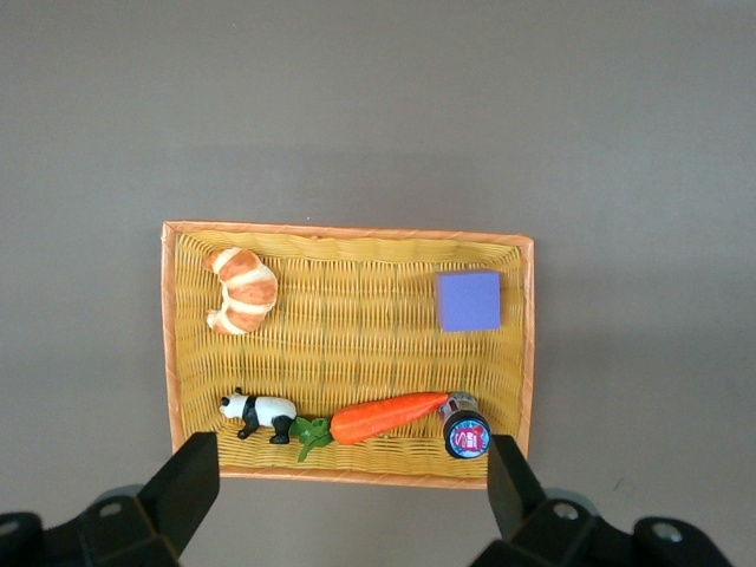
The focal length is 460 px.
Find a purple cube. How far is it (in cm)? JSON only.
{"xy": [468, 295], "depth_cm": 47.9}
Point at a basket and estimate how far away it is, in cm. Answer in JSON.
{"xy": [350, 336], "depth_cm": 54.8}
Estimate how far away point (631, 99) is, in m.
0.524
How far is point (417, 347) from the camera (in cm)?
54.9
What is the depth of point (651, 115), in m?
0.526
